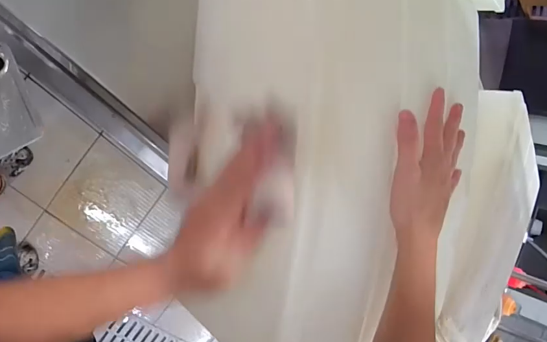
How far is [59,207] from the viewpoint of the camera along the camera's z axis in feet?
3.648

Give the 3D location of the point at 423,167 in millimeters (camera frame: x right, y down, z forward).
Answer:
(144, -5, 360)

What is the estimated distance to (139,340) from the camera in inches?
54.39

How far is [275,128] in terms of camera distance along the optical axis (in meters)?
0.317

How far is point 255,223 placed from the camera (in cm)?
31.0

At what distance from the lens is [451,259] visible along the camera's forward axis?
1.645 ft

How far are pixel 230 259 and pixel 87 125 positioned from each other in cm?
101.9

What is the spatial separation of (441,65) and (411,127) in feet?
0.371

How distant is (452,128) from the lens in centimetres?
41.4

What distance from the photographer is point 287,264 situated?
31.0 centimetres

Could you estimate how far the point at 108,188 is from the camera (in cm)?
122.3

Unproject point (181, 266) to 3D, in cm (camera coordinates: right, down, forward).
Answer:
(-7.5, 8.0, 32.0)

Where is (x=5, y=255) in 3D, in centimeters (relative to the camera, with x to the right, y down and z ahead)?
(-45.1, 14.3, 55.8)

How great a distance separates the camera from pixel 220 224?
0.315 metres
